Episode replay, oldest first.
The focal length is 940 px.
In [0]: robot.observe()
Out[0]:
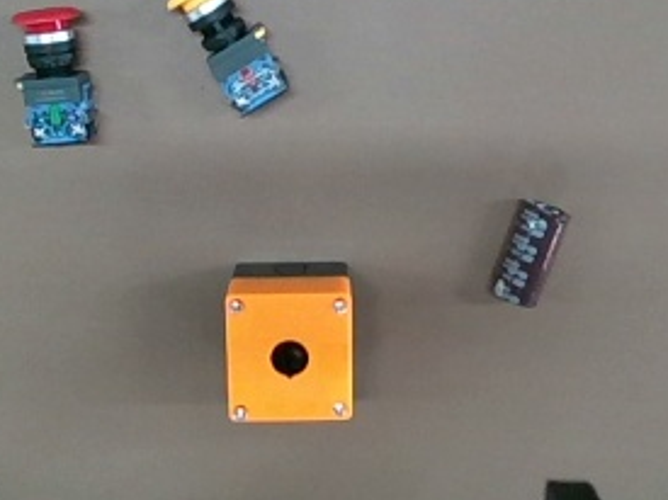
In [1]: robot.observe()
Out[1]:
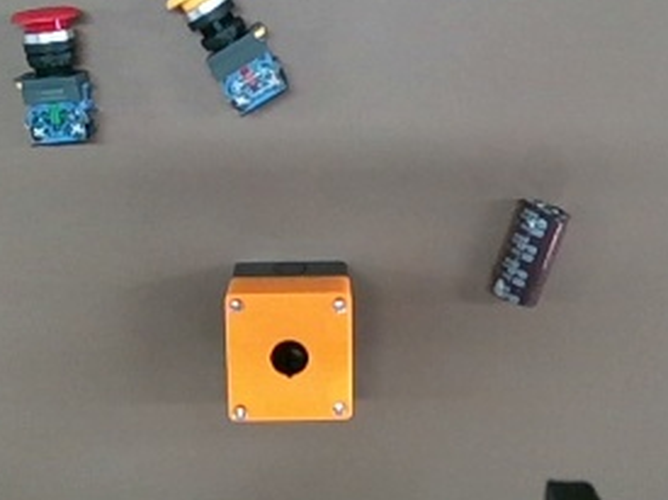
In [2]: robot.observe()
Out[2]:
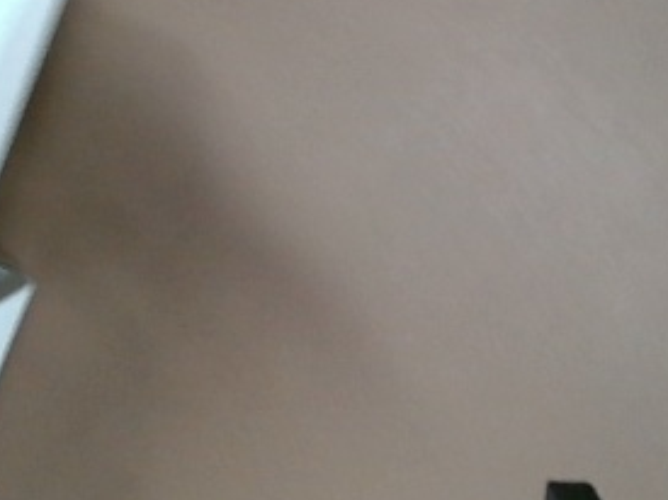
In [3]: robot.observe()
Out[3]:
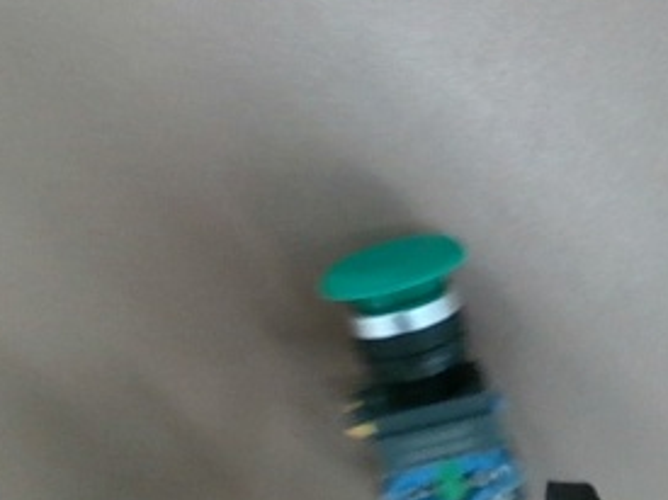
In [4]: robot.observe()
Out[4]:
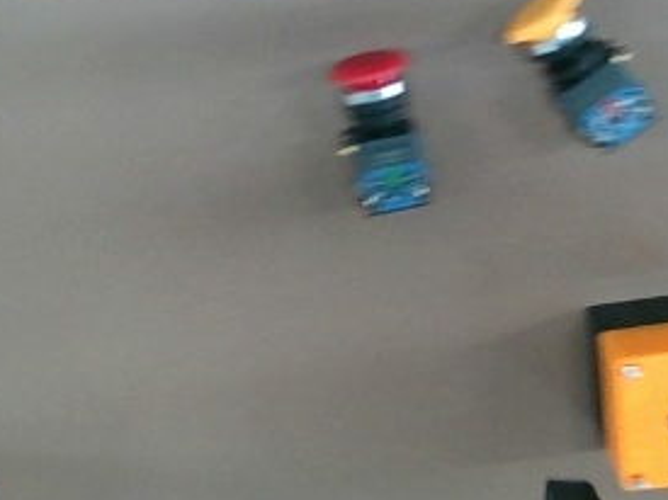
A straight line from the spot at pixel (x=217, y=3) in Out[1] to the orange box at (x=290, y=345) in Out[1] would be 20.2cm long.
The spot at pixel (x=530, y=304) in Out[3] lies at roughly 26.6cm from the camera.
